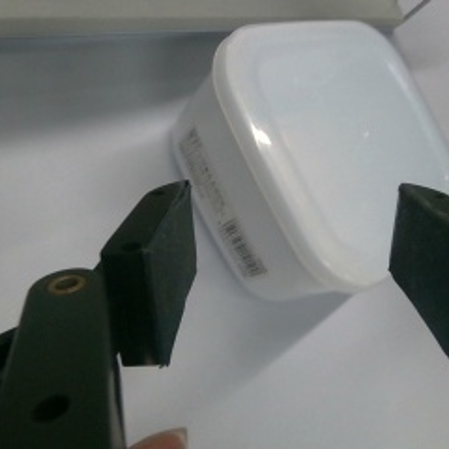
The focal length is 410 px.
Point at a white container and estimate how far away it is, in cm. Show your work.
Pixel: (304, 133)
Opposite edges: (245, 28), (376, 281)
Apparent size = sqrt((376 - 245)^2 + (281 - 28)^2) = 285 px
True size: about 10.7 cm
Depth = focal length * true size / apparent size = 410 * 10.7 / 285 = 15.4 cm
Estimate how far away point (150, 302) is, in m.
0.074
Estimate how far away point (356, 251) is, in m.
0.152
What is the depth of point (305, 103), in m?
0.160
